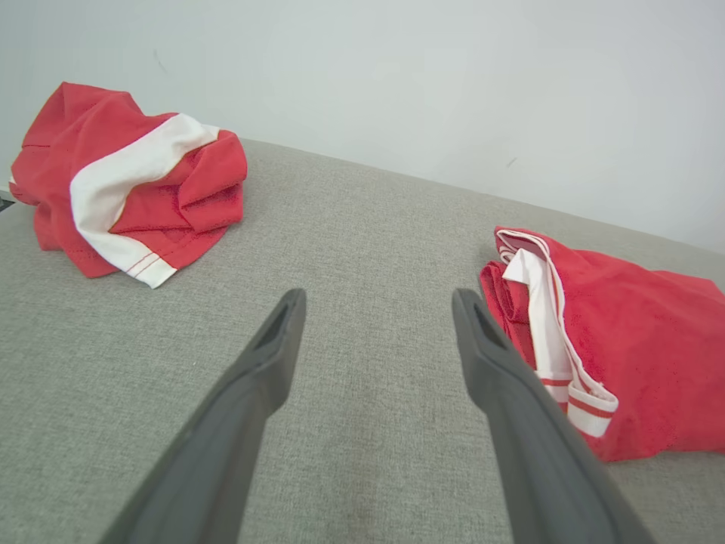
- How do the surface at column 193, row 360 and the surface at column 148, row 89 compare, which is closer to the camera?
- the surface at column 193, row 360
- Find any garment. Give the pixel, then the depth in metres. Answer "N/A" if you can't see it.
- column 648, row 355, 0.21 m
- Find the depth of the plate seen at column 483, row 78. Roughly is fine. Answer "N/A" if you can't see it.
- N/A
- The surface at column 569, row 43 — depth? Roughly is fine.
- 0.48 m
